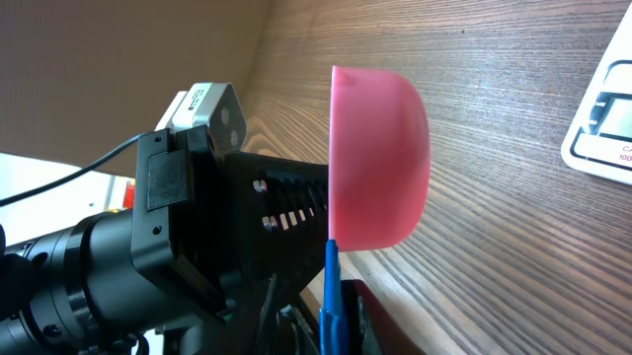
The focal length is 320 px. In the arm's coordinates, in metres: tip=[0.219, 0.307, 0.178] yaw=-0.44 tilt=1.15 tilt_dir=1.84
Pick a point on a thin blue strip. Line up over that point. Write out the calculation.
Thin blue strip: at (331, 295)
Going straight down, the gripper lands at: (562, 292)
Gap right in the image ≈ 0.015 m, ignoring height (the point only appears left of the landing spot because of the viewpoint)
Gap up in the image ≈ 0.001 m
Image right, in the arm's axes = (cos(yaw), sin(yaw)) = (cos(-0.44), sin(-0.44)) = (0.905, -0.426)
Image up, in the arm's axes = (-sin(yaw), cos(yaw)) = (0.426, 0.905)
Move = gap right · image right + gap up · image up = 0.015 · (0.905, -0.426) + 0.001 · (0.426, 0.905) = (0.014, -0.005) m
New position = tip + move = (0.219, 0.307) + (0.014, -0.005) = (0.233, 0.302) m
Distance to move = √(0.014² + (-0.005)²) = 0.015 m
Lined up before the move (within 0.02 m)? 0.015 < 0.02, so yes
